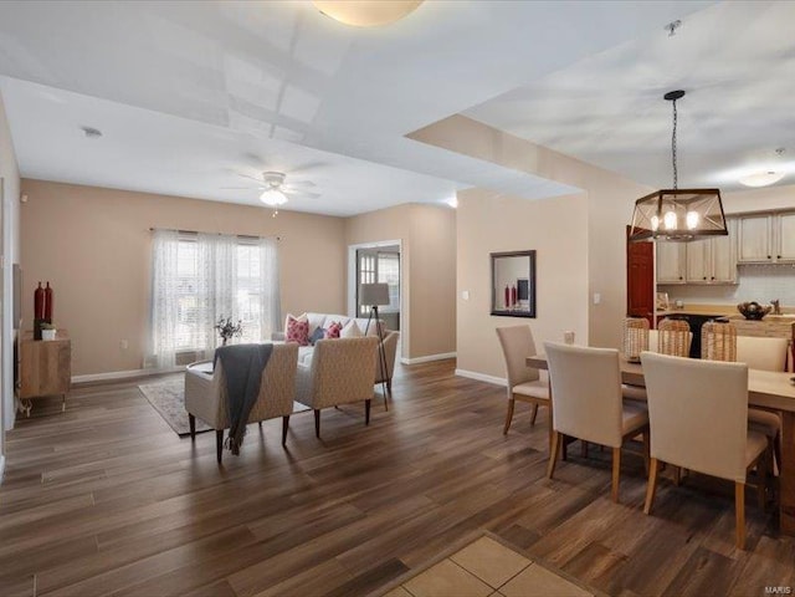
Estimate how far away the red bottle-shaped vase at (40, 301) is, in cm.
451.6
